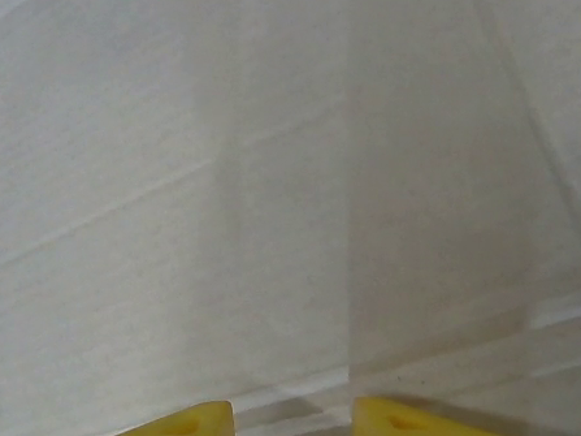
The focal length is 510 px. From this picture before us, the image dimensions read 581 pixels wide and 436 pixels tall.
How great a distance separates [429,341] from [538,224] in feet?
0.094

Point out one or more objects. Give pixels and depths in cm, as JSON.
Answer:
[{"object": "pale off-white panel", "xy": [259, 178], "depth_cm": 11.3}]

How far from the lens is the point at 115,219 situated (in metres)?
0.128

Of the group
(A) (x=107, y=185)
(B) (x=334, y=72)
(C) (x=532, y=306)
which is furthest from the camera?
(A) (x=107, y=185)

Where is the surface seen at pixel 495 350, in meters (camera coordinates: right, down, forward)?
(0.036, 0.023, 0.089)

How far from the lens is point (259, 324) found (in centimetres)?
10.7

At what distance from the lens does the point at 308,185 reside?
108 mm

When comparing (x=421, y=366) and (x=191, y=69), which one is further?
(x=191, y=69)

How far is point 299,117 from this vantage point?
0.112 m

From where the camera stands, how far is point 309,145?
0.360ft

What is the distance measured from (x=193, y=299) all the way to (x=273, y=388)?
0.089ft

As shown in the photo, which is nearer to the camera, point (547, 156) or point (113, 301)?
point (547, 156)

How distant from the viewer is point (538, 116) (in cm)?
9.2

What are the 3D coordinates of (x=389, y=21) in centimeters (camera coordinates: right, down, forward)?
(2.1, -4.1, 10.7)

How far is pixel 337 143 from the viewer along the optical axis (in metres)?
0.107

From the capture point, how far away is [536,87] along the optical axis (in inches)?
3.68
